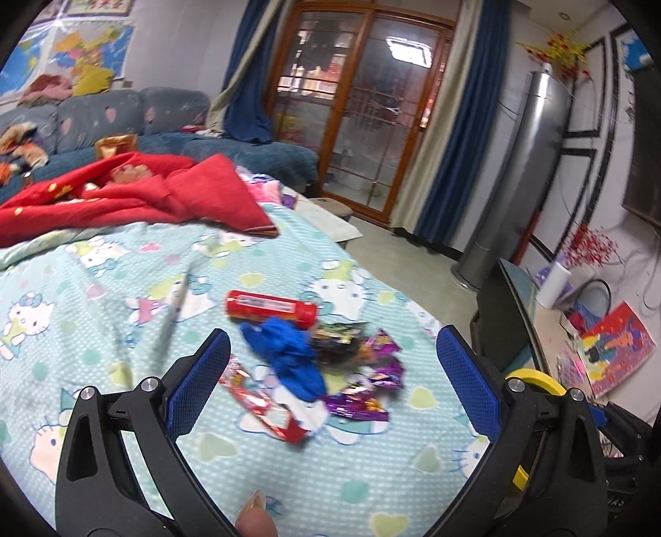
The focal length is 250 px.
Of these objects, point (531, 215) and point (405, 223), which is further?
point (405, 223)

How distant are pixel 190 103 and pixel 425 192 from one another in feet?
8.707

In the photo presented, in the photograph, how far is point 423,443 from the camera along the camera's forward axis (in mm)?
176

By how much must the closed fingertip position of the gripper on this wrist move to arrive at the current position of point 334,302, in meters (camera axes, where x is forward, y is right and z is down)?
(0.194, 0.006, 0.017)

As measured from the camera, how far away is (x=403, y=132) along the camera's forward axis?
2106 millimetres

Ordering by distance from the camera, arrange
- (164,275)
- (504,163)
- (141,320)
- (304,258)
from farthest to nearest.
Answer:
1. (504,163)
2. (304,258)
3. (164,275)
4. (141,320)

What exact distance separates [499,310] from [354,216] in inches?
65.46

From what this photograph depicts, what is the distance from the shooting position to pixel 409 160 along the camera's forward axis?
2113 mm

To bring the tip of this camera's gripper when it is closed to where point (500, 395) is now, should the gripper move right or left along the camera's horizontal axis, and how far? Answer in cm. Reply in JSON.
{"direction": "right", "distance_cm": 5.6}

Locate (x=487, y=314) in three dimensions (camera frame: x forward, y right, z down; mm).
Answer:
(1090, 795, 259)

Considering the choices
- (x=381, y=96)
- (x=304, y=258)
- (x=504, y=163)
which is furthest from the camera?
(x=381, y=96)

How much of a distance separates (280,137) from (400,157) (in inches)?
52.41

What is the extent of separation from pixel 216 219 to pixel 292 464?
1.238 ft

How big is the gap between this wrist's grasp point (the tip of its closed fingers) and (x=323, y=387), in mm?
100

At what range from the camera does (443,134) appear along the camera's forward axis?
1660mm

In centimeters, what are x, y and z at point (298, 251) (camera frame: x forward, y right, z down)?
(40.2, -5.0, -1.8)

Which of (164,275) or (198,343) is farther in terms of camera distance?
(164,275)

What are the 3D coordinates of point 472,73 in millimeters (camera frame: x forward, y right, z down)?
(1332, 1113, -1476)

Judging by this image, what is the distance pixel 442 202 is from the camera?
6.099 ft

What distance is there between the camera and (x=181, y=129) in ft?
6.761

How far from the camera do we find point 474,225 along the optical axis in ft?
6.387

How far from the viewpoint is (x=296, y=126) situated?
2.432 meters

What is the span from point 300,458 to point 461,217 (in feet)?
7.288

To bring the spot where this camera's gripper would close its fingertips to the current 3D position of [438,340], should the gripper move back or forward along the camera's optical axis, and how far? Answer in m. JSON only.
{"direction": "back", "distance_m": 0.022}

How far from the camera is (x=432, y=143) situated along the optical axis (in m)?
1.730

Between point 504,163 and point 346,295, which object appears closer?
point 346,295

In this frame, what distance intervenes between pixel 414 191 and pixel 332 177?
952 millimetres
